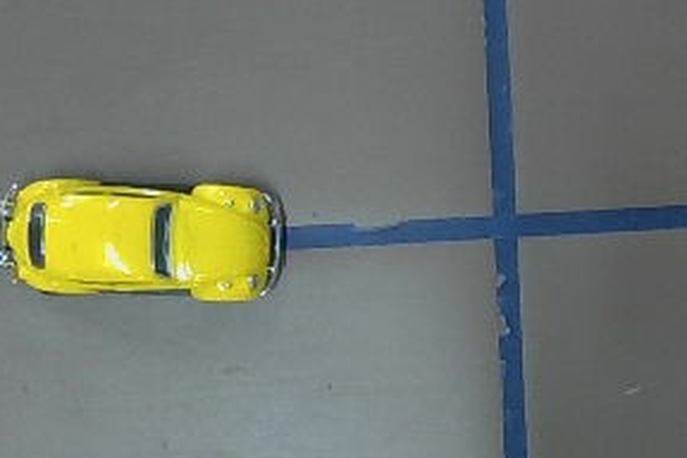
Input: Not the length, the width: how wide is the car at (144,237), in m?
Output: 0.041 m wide.
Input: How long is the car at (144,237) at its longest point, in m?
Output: I'd say 0.112 m.
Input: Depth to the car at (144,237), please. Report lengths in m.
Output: About 0.438 m from the camera.
